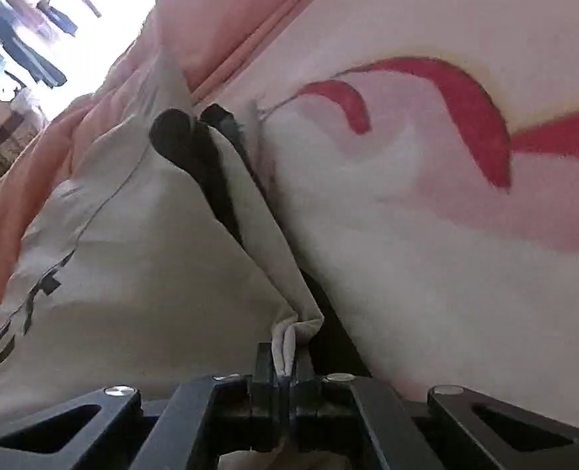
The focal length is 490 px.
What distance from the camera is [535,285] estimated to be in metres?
0.116

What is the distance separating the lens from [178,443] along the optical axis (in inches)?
2.78

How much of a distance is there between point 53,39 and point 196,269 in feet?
11.676

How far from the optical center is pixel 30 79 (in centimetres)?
294.0

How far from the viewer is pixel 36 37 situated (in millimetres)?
2951

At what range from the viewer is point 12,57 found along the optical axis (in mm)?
2848

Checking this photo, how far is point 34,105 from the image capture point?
227.7cm

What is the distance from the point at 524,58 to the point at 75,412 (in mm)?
193

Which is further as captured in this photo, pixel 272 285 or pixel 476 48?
pixel 476 48

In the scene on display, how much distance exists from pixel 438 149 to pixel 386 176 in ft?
0.082

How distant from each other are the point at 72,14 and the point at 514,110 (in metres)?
3.575

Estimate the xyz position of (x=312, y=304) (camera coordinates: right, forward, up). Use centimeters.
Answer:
(0.7, 15.7, -2.2)

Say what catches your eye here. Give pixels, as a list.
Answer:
- garment (128,272)

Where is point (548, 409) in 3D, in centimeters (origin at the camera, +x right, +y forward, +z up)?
(5.7, 9.3, -3.8)

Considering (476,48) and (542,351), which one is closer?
(542,351)

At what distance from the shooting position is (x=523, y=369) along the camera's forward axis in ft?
0.343

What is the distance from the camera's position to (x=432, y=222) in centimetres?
16.2

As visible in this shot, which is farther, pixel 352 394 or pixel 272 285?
pixel 272 285
